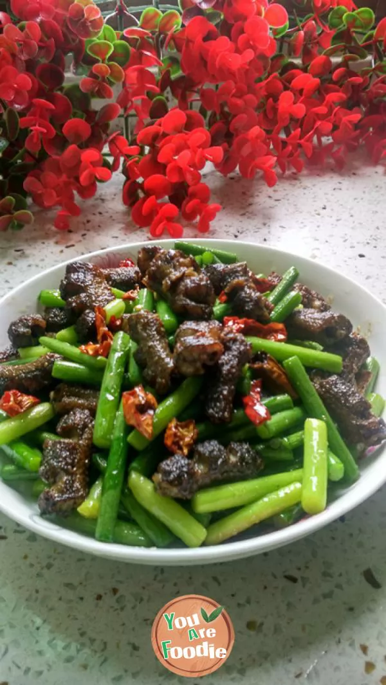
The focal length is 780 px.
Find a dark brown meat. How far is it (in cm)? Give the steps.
Location: (206, 468)
Edges: (154, 482), (258, 455)
Span in pixels = √((258 - 154)² + (482 - 455)²) = 107 px
Real span ≈ 4.8 cm
Distance = focal length · real span / span in pixels = 780 · 4.8 / 107 = 35.0 cm
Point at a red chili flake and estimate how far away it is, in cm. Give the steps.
Location: (257, 328)
Edges: (223, 321), (285, 334)
Span in pixels = √((285 - 223)² + (334 - 321)²) = 63 px
Real span ≈ 3.4 cm
Distance = focal length · real span / span in pixels = 780 · 3.4 / 63 = 42.1 cm
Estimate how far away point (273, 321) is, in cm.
42.2
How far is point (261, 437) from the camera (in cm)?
36.3
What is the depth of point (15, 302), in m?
0.440
